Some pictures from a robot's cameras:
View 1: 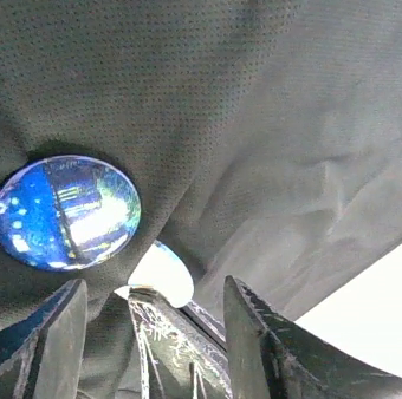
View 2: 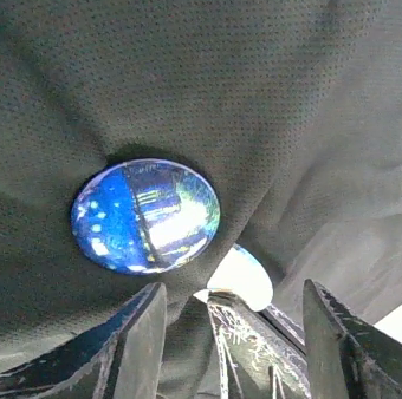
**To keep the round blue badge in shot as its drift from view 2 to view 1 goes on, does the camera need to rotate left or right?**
left

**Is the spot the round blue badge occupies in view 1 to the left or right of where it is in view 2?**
left

